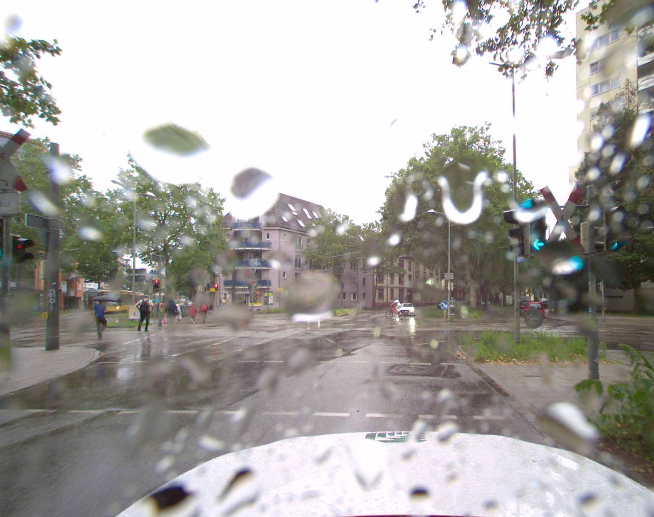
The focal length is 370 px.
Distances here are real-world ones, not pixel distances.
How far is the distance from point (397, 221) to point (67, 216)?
2722 cm

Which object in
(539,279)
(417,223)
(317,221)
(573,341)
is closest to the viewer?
(539,279)

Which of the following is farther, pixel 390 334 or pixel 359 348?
pixel 390 334

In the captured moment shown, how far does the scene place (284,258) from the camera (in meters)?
56.3

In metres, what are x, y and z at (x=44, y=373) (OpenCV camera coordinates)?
(-5.88, 2.47, 8.75)

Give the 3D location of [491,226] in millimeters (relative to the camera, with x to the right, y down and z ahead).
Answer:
(17244, -3346, 36301)

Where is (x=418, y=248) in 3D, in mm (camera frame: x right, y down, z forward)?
(12477, -1408, 48007)

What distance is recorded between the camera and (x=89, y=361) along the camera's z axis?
35.1 ft

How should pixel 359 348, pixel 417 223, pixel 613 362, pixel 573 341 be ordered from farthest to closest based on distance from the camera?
pixel 417 223 → pixel 359 348 → pixel 573 341 → pixel 613 362

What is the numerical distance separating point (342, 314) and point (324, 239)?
18.7 m

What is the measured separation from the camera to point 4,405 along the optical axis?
812 cm

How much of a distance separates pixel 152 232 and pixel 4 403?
34.4m

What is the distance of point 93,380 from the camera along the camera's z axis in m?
16.4

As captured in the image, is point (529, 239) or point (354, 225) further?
point (354, 225)

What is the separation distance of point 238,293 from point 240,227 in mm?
9383

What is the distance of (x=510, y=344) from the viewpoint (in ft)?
31.0

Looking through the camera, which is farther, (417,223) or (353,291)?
(353,291)

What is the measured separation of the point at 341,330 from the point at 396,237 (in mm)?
12795

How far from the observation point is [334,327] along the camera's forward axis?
2981cm

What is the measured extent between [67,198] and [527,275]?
9518mm

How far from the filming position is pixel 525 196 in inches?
244

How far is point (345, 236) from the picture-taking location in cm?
5345

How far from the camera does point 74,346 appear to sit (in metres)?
14.4
